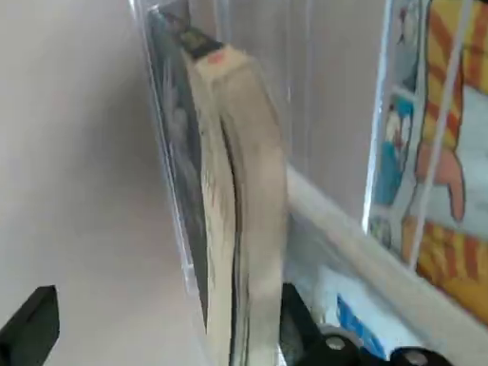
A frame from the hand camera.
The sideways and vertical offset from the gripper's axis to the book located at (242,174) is 0.9 inches to the right and 2.2 inches up.
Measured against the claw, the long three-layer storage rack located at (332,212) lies right.
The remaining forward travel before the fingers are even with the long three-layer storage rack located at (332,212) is 0.8 inches.
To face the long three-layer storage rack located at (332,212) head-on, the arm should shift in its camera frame up.
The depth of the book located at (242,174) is 3.9 inches.
